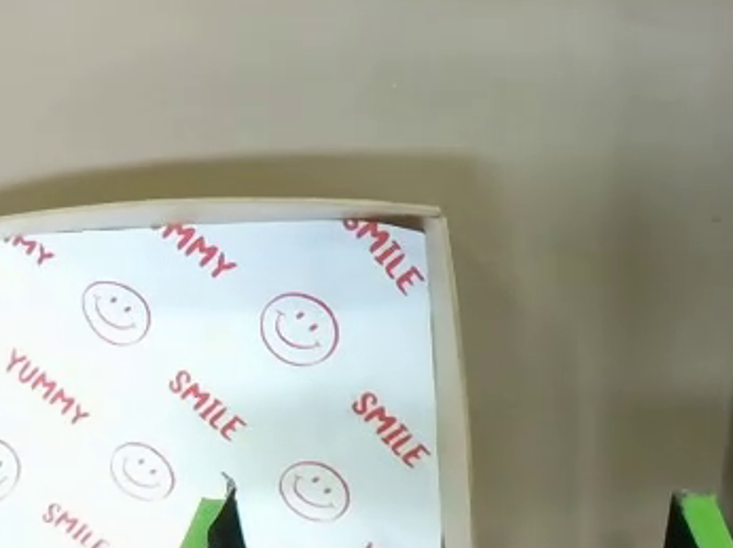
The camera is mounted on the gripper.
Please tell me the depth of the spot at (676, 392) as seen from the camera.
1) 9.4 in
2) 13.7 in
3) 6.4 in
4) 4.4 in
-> 3)
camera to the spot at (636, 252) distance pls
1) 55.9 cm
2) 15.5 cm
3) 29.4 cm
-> 2)
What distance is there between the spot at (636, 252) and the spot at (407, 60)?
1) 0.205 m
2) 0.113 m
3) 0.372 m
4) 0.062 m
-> 4)
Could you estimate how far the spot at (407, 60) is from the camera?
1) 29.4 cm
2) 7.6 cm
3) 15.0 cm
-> 3)
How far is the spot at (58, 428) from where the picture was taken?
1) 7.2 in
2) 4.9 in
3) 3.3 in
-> 1)
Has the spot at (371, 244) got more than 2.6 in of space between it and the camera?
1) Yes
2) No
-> 1)
